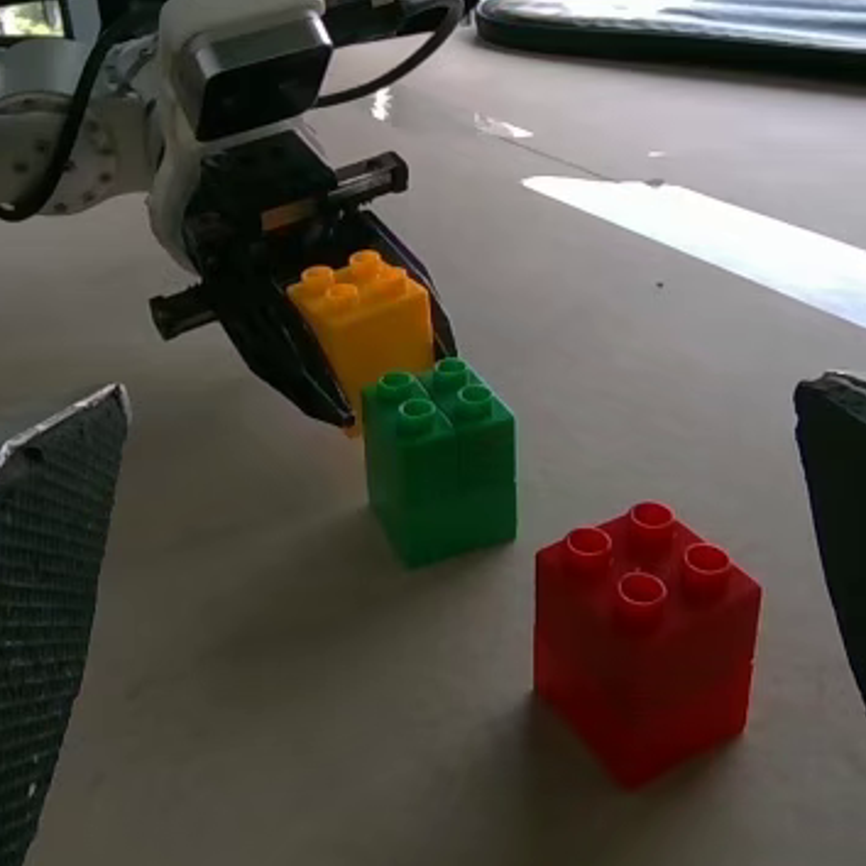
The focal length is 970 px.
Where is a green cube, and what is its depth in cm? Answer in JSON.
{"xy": [436, 426], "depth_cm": 23.8}
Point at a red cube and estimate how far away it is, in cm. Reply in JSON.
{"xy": [649, 615], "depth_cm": 16.9}
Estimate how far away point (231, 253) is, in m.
0.302
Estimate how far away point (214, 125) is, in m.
0.284
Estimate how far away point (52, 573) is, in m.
0.080
